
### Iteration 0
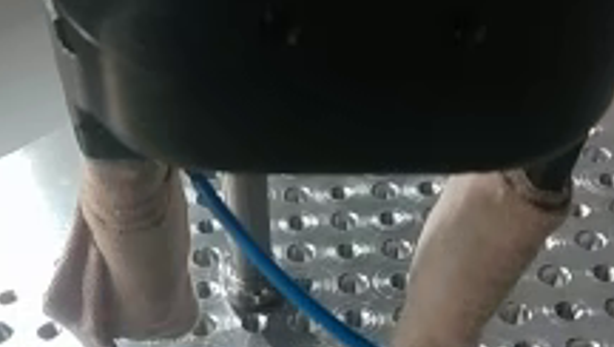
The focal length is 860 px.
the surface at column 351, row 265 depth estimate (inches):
10
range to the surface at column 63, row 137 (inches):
12
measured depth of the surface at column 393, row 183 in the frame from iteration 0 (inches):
11

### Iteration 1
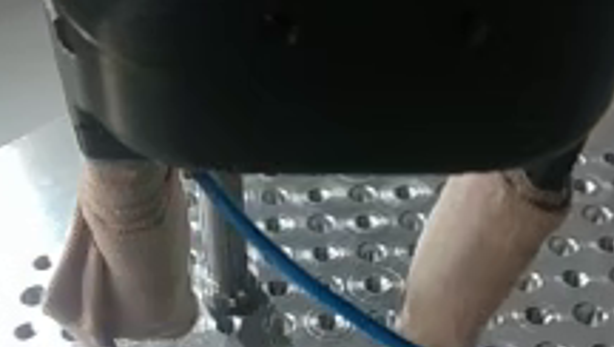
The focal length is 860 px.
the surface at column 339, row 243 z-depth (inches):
10
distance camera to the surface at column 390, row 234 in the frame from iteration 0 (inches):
10
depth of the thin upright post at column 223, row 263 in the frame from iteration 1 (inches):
9

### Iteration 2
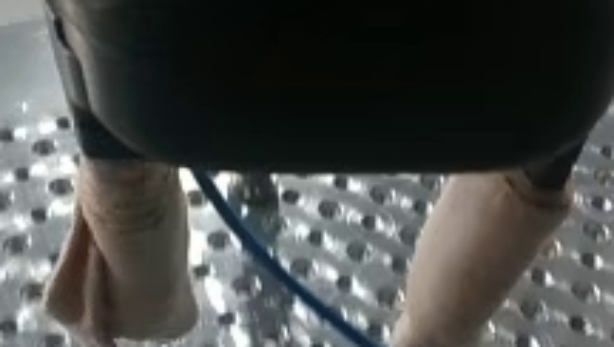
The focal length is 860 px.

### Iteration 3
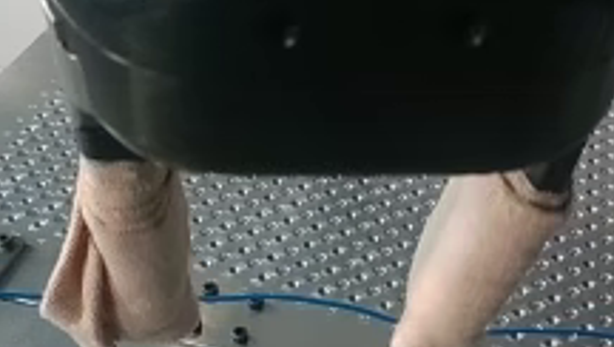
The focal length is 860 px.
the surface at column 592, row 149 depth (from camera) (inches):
27
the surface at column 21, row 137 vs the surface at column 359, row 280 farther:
surface at column 21, row 137

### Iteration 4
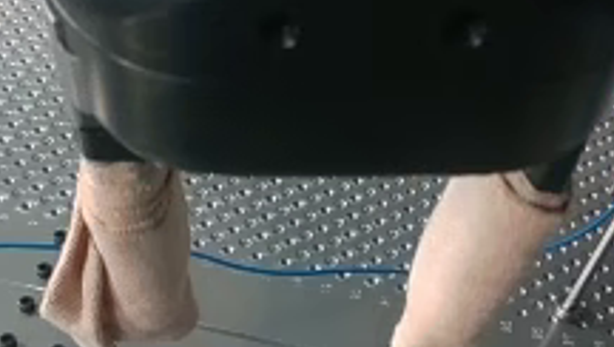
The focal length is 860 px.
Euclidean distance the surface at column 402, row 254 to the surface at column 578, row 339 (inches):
5
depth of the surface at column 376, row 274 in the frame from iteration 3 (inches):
22
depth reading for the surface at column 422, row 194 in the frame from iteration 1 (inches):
11
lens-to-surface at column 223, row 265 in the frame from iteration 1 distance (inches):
9
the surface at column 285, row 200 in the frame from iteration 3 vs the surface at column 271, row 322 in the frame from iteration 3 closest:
surface at column 271, row 322 in the frame from iteration 3
